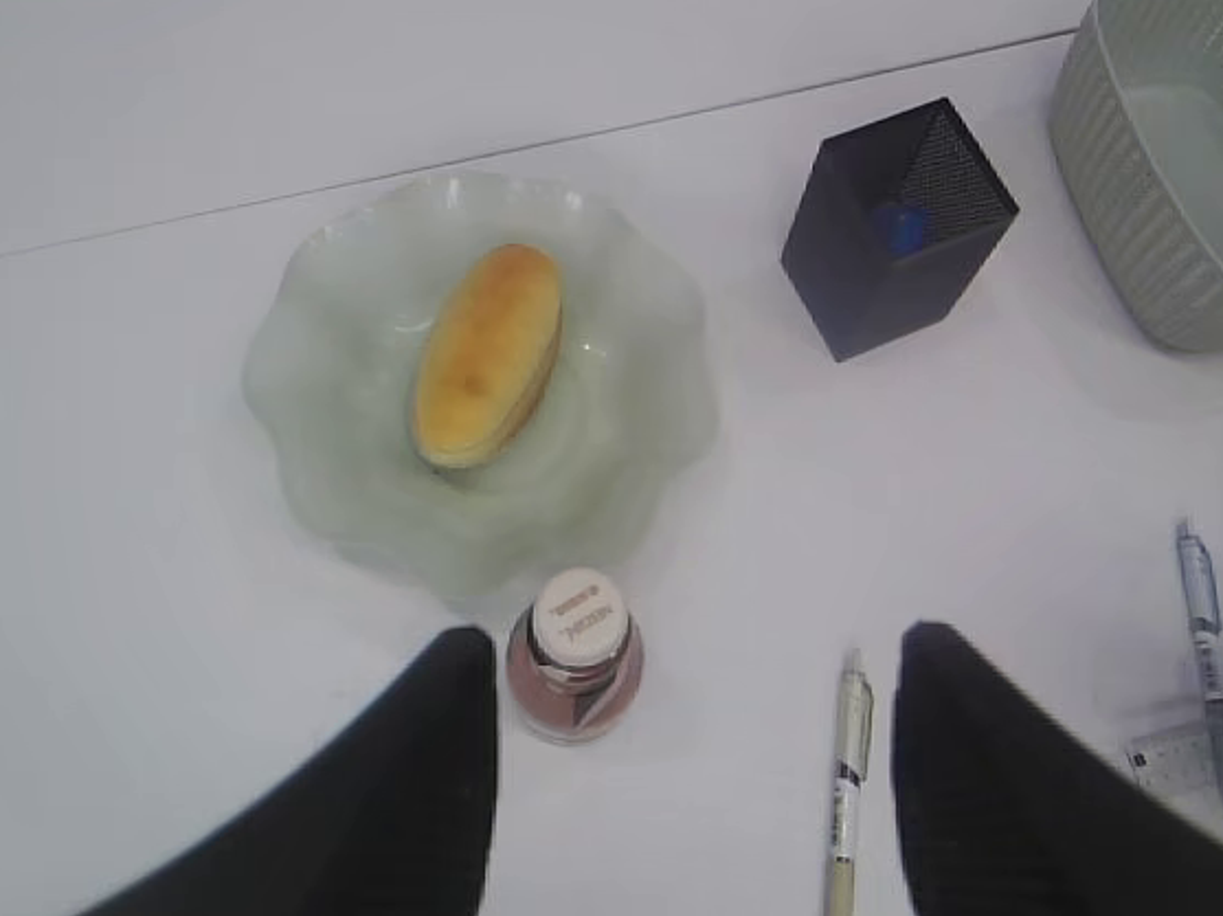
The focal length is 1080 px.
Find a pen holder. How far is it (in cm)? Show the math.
Position in the image: (907, 207)
Edge pixels: (793, 280), (990, 169)
Apparent span = √((990 - 793)² + (280 - 169)²) = 226 px
Actual span ≈ 11.8 cm
Depth = focal length · actual span / apparent span = 1080 · 11.8 / 226 = 56.4 cm
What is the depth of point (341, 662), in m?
0.505
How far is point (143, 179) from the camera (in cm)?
58.9
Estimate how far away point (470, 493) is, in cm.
53.8
